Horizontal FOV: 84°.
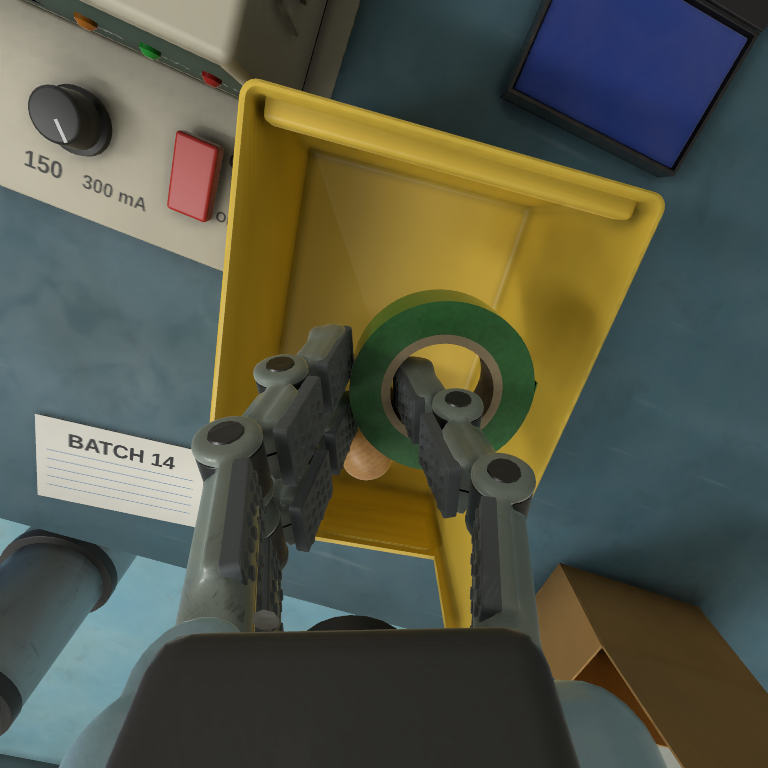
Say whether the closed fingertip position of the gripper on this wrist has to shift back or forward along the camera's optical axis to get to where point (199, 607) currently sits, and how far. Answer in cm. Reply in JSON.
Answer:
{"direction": "back", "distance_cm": 8.1}

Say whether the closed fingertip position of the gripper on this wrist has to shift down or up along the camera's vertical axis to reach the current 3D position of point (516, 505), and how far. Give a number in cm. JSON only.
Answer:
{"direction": "down", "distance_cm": 2.5}

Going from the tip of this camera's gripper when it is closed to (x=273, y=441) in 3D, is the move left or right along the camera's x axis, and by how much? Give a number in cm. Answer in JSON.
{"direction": "left", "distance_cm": 2.3}

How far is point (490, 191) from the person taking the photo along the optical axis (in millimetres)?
235

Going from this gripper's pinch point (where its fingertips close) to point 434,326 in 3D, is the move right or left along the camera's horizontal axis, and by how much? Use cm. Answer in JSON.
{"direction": "right", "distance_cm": 1.9}

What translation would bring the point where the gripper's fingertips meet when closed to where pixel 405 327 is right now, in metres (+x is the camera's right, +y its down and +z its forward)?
(0.010, -0.020, -0.013)

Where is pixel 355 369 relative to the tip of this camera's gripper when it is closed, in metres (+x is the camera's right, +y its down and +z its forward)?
(-0.006, -0.007, -0.008)

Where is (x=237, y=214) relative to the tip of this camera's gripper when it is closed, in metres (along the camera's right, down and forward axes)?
(-0.048, -0.062, 0.002)

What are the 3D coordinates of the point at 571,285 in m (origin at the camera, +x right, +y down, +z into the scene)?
(0.087, -0.046, 0.197)

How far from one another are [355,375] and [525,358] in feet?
0.182

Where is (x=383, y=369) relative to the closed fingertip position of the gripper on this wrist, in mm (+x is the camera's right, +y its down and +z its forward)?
(3, -7, -8)

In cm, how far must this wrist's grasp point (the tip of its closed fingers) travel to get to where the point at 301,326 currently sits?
15.6

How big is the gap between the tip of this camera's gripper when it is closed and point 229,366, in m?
0.072

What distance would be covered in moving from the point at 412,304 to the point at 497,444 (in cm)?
5.9

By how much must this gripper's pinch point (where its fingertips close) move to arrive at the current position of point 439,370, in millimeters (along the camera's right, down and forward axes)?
(43, -12, 156)

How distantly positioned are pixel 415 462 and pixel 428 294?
59 mm

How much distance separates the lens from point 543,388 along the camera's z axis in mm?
203

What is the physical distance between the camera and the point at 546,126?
24.8 cm

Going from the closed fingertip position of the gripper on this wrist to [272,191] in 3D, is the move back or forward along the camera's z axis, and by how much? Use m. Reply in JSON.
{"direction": "forward", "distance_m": 0.041}

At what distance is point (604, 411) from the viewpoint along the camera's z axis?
32.1 centimetres
